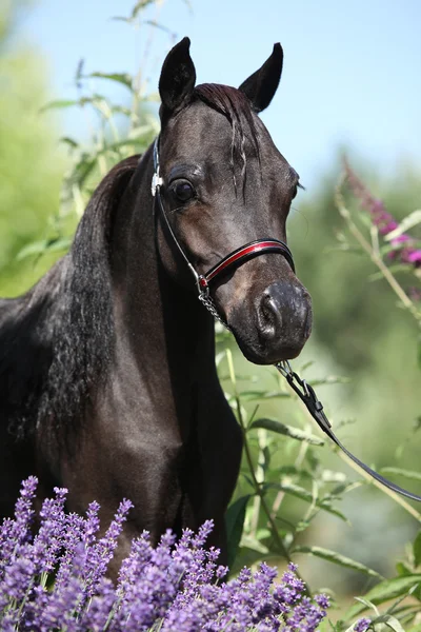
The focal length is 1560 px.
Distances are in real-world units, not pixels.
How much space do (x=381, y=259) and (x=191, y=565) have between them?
531cm

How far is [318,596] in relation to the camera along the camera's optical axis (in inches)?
120

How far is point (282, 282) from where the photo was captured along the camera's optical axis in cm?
394

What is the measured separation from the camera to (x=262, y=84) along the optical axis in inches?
205

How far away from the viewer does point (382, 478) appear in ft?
14.2

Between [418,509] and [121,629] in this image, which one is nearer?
[121,629]

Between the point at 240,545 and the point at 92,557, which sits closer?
the point at 92,557

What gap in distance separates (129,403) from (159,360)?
0.17 meters

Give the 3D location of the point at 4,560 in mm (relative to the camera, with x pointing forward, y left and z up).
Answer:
(3150, 415, -493)

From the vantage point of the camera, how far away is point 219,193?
4.30 meters

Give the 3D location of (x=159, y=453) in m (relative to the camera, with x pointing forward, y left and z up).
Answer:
(4.81, 0.16, -0.42)

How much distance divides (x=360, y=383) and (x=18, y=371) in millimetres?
20510

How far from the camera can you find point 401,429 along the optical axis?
2037cm

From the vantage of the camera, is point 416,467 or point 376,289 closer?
point 416,467

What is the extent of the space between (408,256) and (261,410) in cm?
852

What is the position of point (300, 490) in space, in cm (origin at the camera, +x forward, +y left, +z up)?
(612, -35, -68)

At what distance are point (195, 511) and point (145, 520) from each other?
0.75ft

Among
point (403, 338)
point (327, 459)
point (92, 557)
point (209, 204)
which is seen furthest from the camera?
point (403, 338)

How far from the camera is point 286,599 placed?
3.09 m

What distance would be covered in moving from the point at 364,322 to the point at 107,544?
85.9ft

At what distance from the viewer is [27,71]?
37906mm

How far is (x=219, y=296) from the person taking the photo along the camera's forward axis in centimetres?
429

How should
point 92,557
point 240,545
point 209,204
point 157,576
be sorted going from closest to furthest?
point 157,576 < point 92,557 < point 209,204 < point 240,545
